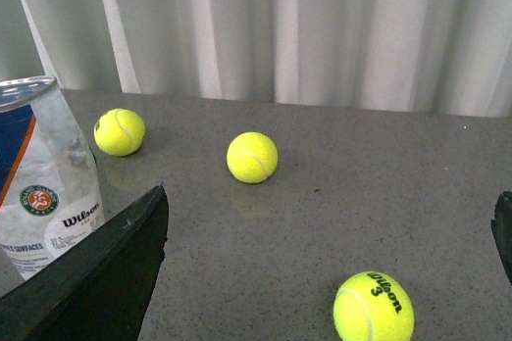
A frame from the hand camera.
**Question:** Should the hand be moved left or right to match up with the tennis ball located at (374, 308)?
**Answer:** right

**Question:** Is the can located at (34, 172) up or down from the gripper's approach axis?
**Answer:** down

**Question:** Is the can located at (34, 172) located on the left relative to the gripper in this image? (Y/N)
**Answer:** Y

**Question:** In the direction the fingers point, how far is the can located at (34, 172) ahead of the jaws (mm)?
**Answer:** 150

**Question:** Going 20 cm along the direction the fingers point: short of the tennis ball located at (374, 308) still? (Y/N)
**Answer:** N

